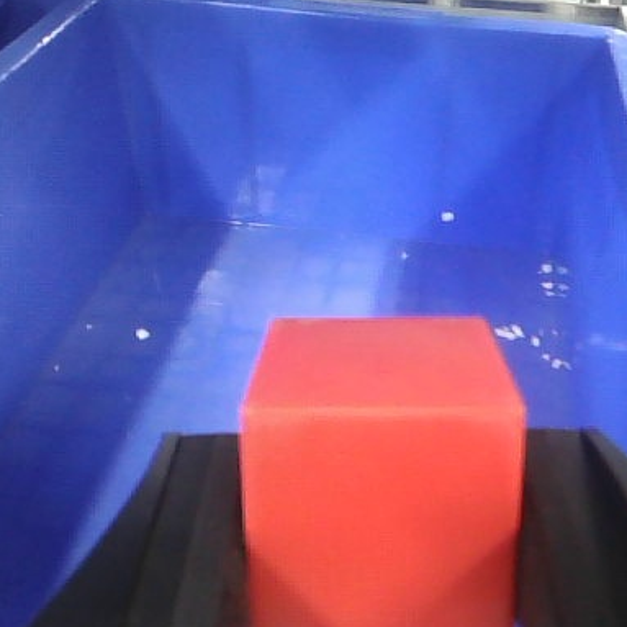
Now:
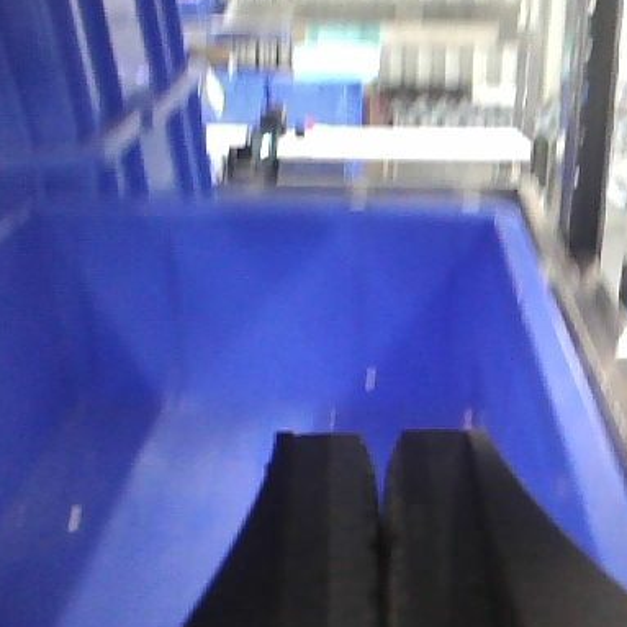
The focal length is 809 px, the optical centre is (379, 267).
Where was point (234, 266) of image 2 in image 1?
[312, 82]
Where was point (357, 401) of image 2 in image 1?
[433, 243]
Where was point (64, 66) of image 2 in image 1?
out of view
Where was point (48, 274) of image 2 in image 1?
[114, 76]
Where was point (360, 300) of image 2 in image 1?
[447, 130]
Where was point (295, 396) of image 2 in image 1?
[367, 228]
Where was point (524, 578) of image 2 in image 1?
on the gripper
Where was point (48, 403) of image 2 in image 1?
[115, 214]
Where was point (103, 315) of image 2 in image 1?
[172, 125]
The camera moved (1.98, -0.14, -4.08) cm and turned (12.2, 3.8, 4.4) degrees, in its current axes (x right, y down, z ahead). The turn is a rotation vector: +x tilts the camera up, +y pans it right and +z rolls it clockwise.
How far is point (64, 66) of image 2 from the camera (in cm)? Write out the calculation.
Same point in image 1: out of view, so can't triangulate
Depth ≈ 58.3 cm
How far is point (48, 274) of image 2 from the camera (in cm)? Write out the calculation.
Same point in image 1: (114, 76)
Lens distortion: small
Without the rotation = (114, 76) rotated by (-12.2, -3.8, -4.4) degrees = (53, 272)
Parallax in x = 53 - 48 = 5 px, too small to triangulate
Depth ≈ 58.8 cm
